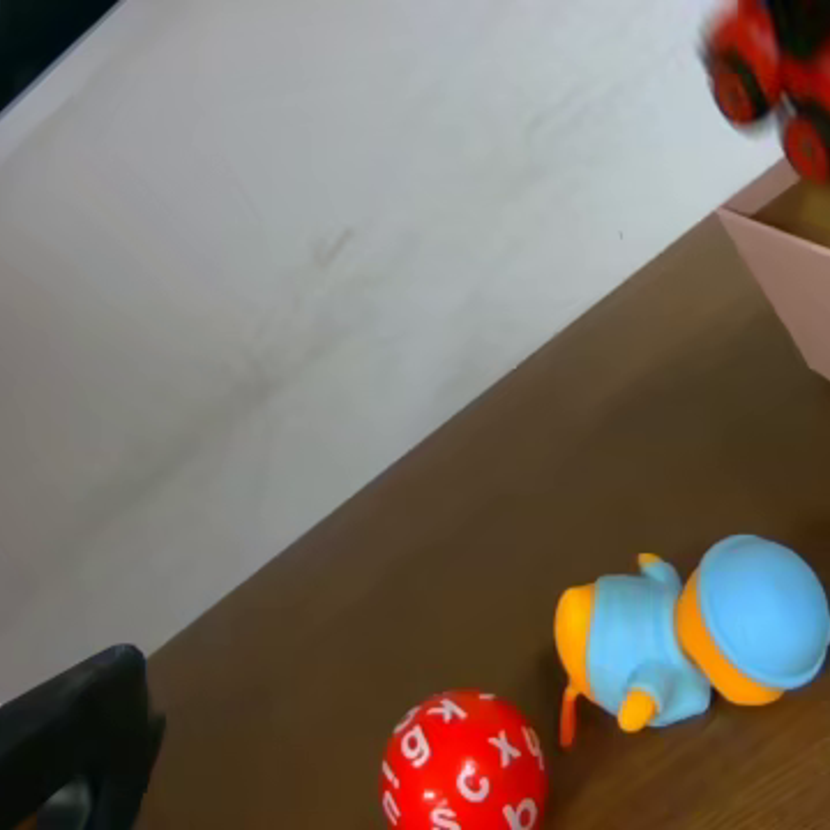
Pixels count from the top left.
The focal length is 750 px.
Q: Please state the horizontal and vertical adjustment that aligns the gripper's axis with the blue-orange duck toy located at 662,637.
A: 2.1 inches right; 4.8 inches down
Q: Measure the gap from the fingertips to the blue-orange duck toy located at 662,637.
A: 7.7 inches
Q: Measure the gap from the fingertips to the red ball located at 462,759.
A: 7.6 inches
